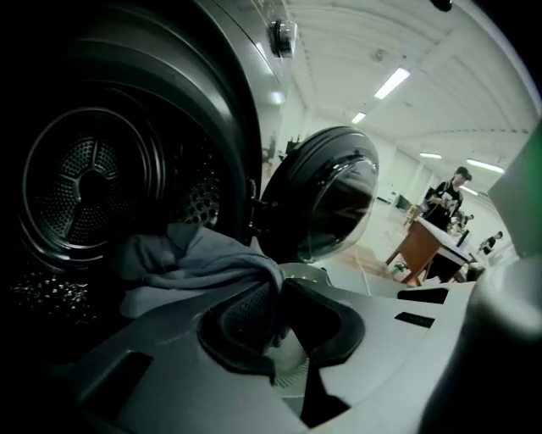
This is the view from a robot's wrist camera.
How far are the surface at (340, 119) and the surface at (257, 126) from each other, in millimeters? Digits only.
6161
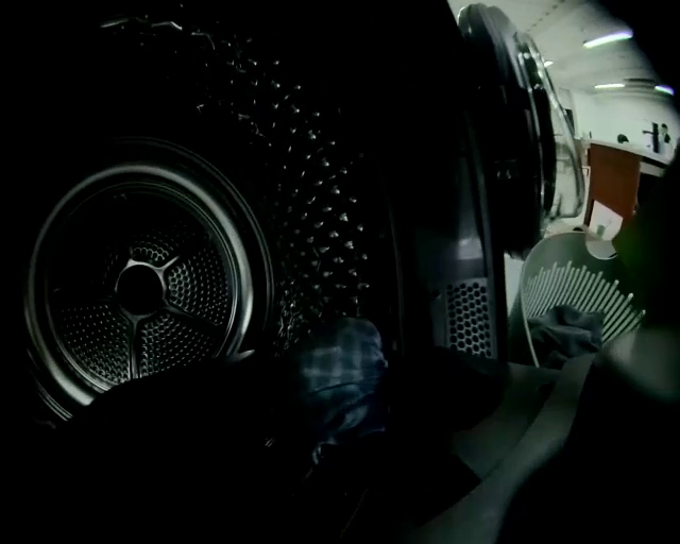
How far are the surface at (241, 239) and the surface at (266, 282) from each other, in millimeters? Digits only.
120
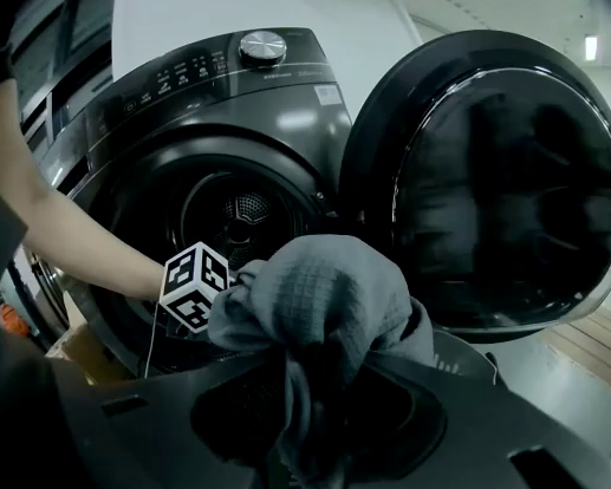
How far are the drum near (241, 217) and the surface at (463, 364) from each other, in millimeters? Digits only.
771
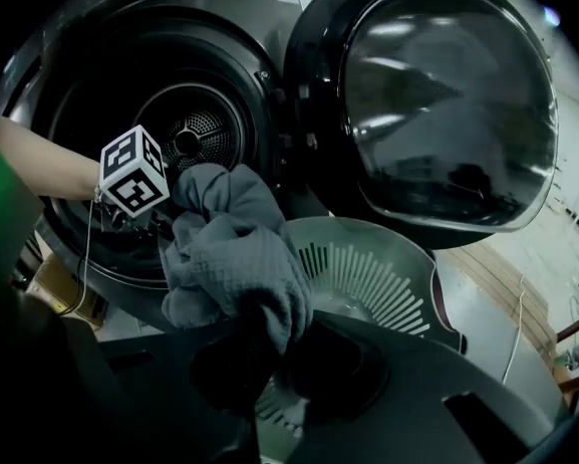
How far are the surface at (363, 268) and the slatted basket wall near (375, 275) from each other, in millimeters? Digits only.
29
